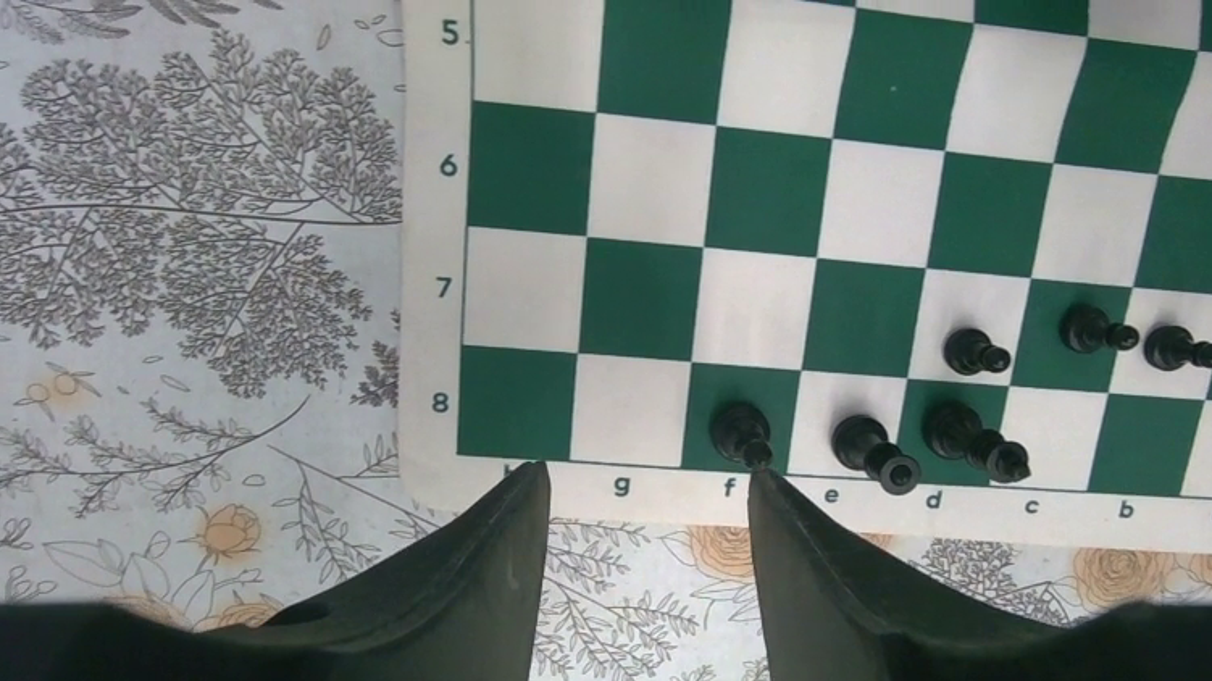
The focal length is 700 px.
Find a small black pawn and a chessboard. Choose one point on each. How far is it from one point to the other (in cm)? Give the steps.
Small black pawn: pixel (973, 355), depth ≈ 22.4 cm
Chessboard: pixel (746, 192), depth ≈ 21.8 cm
Gap across the image ≈ 9.0 cm
Depth gap = 22.4 − 21.8 = 0.6 cm
Total distance = √(gap across the image² + depth gap²) = √(9.0² + 0.6²) = 9.0 cm
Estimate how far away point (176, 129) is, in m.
0.204
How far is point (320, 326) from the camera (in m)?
0.219
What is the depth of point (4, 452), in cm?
22.0
